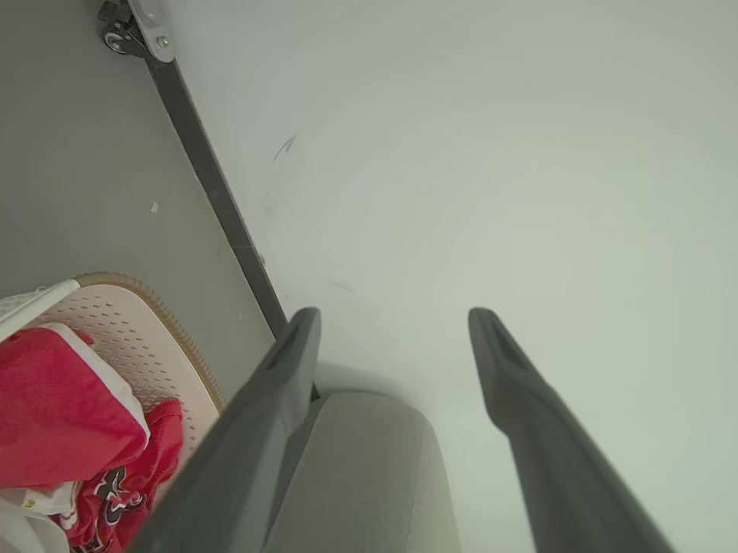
[request] From where this photo was taken, how far away is the spot at pixel 434,84 (cm)?
[reply] around 48.0 cm
[request] From the camera, how far is the spot at pixel 298,297 (cm)?
[reply] around 75.6 cm
[request] Camera-wise, the spot at pixel 138,360 or the spot at pixel 284,290, which is closer?
[reply] the spot at pixel 138,360
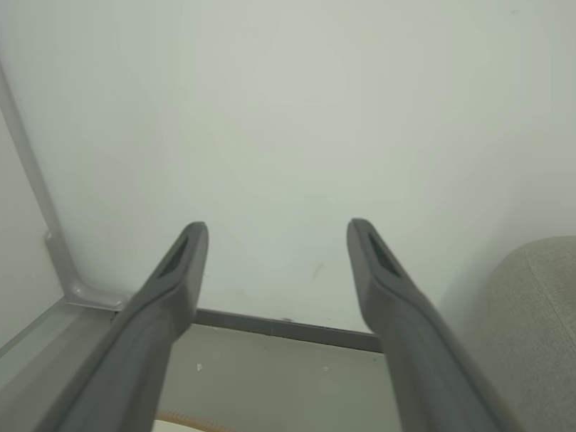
[request] From where this photo was taken, how far away is the spot at pixel 370,270 (cm)?
[reply] around 8.8 cm
[request] From the camera, how far is the spot at pixel 565,303 (cm)?
[reply] around 36.4 cm
[request] Camera-wise, the spot at pixel 558,186 or the spot at pixel 321,421, which is closer?
[reply] the spot at pixel 558,186
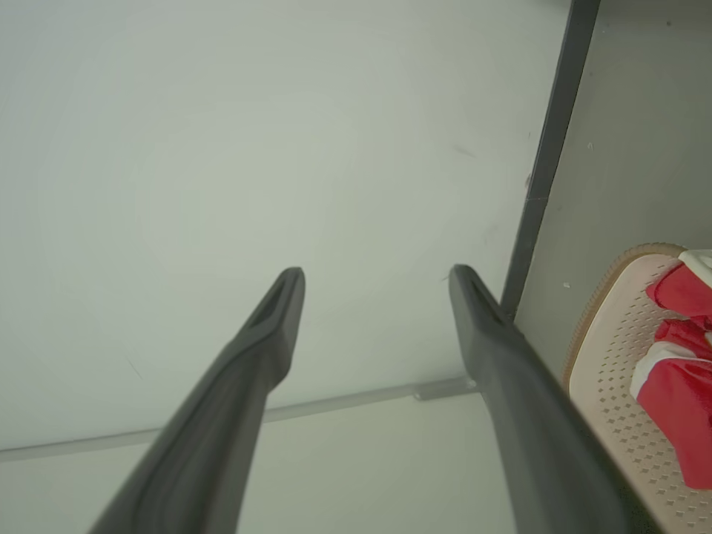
[request] From where this photo was taken, how far away is the spot at pixel 110,304 (cm)?
[reply] around 62.8 cm
[request] From the camera, how far is the spot at pixel 468,239 (cm)?
[reply] around 69.9 cm
[request] Camera-wise, the spot at pixel 345,33 or the spot at pixel 60,451, which is closer?
[reply] the spot at pixel 345,33
